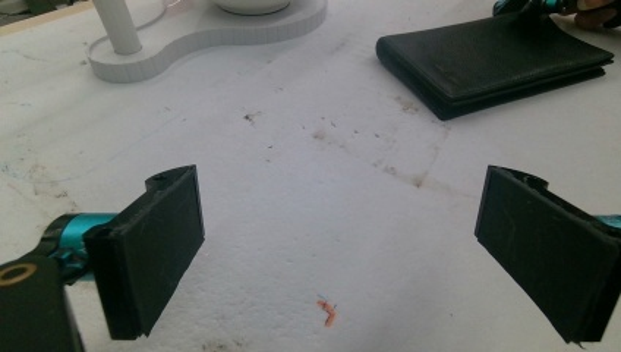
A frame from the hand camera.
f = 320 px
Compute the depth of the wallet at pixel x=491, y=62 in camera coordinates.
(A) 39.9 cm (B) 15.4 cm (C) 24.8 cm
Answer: (C)
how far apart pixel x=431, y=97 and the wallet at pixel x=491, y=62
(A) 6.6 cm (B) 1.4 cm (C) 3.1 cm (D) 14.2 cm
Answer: (A)
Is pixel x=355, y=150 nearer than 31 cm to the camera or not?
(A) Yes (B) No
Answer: (A)
